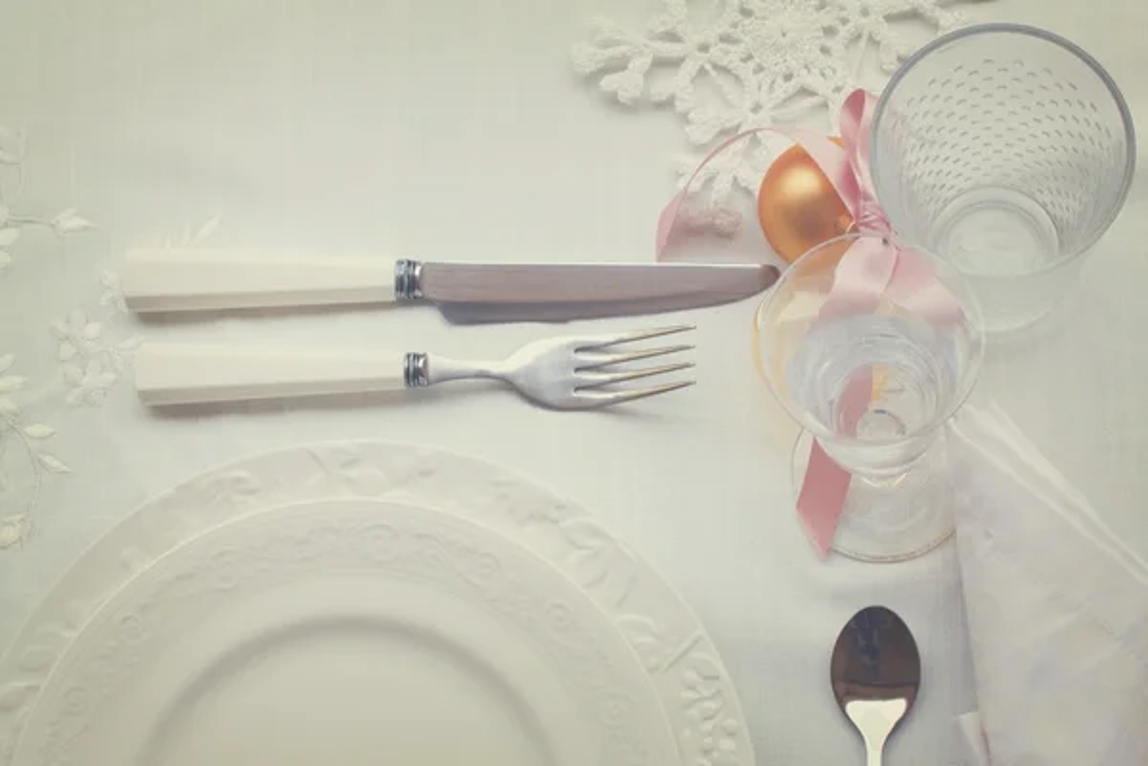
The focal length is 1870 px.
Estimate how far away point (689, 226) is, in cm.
66.0
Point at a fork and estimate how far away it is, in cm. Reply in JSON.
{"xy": [395, 372], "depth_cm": 63.9}
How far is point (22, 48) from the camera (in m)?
0.691
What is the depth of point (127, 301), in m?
0.654
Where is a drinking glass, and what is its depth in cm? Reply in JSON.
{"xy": [892, 395], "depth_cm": 63.6}
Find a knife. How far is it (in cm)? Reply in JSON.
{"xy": [425, 284], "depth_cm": 64.9}
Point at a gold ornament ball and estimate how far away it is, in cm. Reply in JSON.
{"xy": [800, 205], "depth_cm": 63.6}
